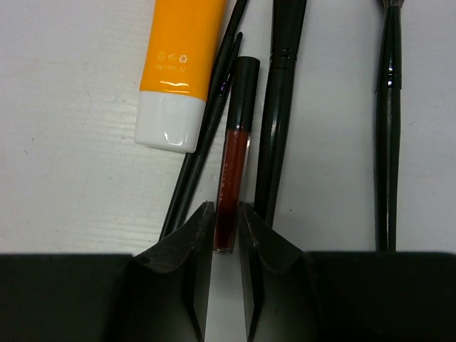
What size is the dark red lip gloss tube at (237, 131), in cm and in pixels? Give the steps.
Physical size ≈ 10.3 cm
Endpoints: (219, 253), (249, 57)
Size in the image = √((249 − 219)² + (253 − 57)²) = 198 px
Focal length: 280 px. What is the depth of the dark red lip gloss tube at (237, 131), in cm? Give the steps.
Depth = focal length × physical size / size in the image = 280 × 10.3 / 198 = 14.6 cm
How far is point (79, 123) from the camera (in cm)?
16.0
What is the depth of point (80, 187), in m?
0.161
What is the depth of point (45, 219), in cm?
16.3
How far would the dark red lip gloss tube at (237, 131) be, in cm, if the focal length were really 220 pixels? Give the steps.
Depth = focal length × physical size / size in the image = 220 × 10.3 / 198 = 11.4 cm
